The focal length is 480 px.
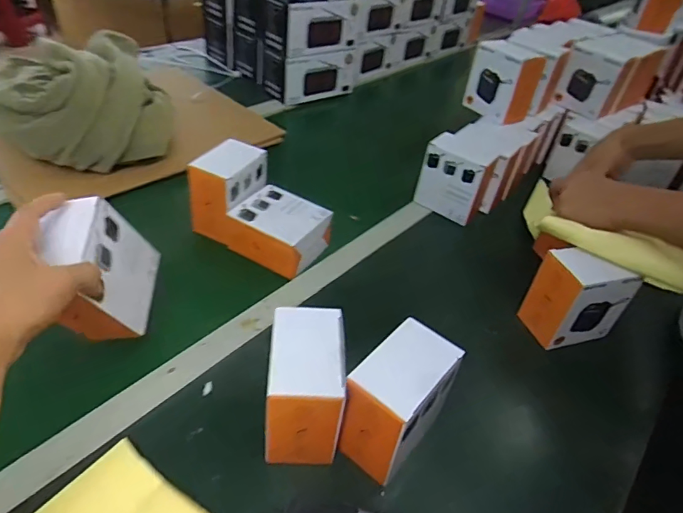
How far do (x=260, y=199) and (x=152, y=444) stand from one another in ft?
1.13

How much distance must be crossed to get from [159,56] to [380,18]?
0.54 metres

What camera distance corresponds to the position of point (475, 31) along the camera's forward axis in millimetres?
1536

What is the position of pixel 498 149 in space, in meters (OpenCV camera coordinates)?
(0.245, -0.167, 0.747)

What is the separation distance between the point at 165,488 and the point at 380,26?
3.603 feet

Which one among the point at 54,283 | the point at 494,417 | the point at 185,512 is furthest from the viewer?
the point at 494,417

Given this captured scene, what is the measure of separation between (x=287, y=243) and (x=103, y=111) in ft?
1.13

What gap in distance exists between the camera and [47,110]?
0.64 m

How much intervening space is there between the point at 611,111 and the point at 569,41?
0.16 metres

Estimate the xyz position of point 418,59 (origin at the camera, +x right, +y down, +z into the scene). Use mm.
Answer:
(217, -553, 1343)

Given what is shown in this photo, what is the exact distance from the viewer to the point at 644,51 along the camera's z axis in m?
0.85

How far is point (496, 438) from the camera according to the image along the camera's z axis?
26.65 inches

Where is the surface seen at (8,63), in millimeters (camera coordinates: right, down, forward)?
(-572, -332, 822)

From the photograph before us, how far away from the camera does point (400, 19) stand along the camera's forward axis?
1186mm

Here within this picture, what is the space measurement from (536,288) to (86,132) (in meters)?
0.65

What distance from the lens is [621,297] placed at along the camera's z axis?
56.9 centimetres

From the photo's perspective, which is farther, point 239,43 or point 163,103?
point 239,43

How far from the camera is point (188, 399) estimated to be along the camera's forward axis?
0.49 metres

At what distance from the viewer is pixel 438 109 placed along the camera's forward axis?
5.442 feet

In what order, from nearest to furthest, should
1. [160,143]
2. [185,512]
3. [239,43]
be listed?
[185,512]
[160,143]
[239,43]

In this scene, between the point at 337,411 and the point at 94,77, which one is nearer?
the point at 337,411

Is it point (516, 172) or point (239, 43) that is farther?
point (239, 43)

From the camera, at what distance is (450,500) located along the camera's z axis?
742mm
